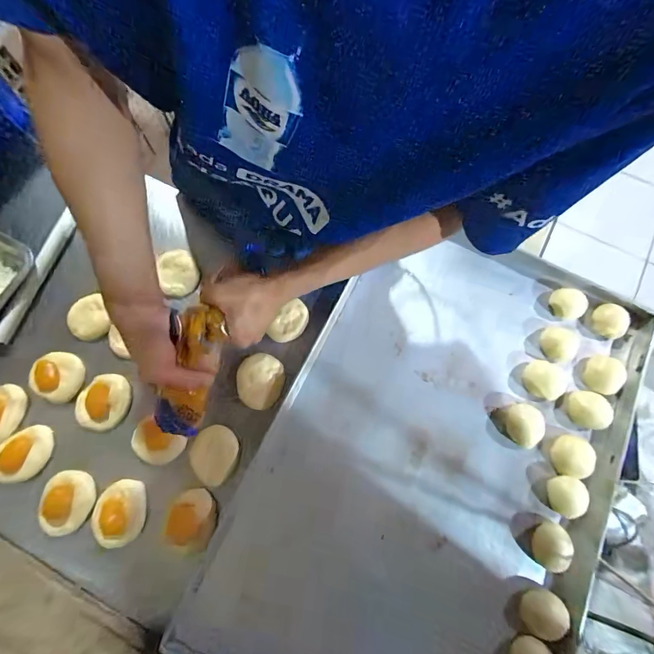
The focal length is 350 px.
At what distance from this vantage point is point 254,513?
1.571 feet

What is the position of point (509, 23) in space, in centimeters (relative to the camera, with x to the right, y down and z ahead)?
(9.3, -15.4, 18.6)

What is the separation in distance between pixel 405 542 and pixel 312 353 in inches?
11.17

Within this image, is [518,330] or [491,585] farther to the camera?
[518,330]

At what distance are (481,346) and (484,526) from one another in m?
0.26

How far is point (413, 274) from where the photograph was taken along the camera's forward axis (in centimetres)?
57.4

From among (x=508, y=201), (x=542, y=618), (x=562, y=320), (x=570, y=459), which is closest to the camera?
(x=508, y=201)

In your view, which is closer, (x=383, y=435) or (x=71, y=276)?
(x=383, y=435)

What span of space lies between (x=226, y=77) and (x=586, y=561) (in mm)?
657

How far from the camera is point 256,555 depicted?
1.509 feet

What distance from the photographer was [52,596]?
0.42 m

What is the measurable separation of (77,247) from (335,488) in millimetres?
571

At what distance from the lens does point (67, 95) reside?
0.31 metres

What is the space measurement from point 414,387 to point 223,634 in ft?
1.30

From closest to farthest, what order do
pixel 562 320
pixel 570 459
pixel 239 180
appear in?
pixel 239 180, pixel 570 459, pixel 562 320

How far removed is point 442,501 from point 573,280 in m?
0.40

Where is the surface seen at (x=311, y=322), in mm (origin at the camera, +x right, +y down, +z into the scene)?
(-23, -5, 549)

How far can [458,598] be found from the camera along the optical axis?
0.43 m

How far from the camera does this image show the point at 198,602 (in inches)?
16.86

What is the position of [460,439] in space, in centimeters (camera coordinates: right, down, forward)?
(19.4, 16.5, 50.2)

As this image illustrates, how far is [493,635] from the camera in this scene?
1.380ft

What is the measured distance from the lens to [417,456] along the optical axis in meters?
0.50

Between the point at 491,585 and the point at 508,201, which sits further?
the point at 491,585
